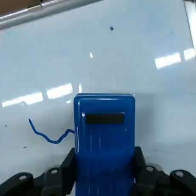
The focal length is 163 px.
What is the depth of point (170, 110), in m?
0.169
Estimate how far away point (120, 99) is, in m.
0.129
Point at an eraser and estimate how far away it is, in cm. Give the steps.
Location: (103, 137)
Edges: (75, 144), (134, 144)
Span in pixels = 134 - 75 = 59 px
Physical span ≈ 4.7 cm
Distance from the camera = focal length * physical span / span in pixels = 163 * 4.7 / 59 = 13.0 cm
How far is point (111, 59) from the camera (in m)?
0.176
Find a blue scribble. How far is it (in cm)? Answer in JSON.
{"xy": [54, 141], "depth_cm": 18.9}
